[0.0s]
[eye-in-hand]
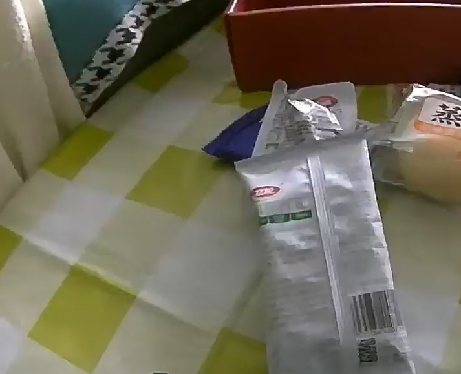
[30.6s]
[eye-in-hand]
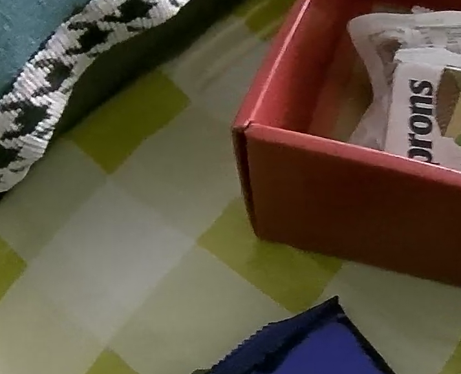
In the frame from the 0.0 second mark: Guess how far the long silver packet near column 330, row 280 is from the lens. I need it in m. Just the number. 0.216
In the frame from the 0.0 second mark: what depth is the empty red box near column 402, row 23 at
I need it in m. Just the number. 0.315
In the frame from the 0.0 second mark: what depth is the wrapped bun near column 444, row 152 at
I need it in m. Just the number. 0.241
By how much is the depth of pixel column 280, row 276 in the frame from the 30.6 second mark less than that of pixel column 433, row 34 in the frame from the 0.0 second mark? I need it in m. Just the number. 0.129
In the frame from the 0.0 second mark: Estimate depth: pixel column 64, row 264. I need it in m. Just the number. 0.290
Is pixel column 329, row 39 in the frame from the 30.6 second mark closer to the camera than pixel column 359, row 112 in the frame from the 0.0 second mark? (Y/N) Y
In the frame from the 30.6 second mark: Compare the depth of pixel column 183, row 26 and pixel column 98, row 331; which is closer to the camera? pixel column 98, row 331
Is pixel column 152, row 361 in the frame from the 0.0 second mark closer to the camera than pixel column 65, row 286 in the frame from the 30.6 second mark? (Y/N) N
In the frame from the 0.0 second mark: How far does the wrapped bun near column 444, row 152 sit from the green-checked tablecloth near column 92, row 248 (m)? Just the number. 0.215
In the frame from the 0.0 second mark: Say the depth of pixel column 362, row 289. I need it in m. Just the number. 0.212
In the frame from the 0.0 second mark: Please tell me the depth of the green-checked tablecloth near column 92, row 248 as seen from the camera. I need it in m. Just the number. 0.295
